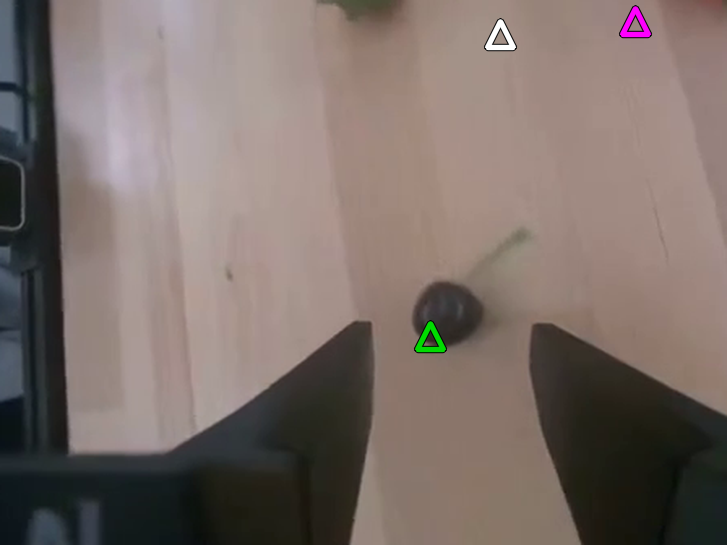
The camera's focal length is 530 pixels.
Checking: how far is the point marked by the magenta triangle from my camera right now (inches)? 7.2 inches.
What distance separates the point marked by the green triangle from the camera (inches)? 7.6 inches.
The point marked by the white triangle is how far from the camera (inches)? 8.1 inches.
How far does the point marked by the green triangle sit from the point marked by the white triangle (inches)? 4.9 inches.
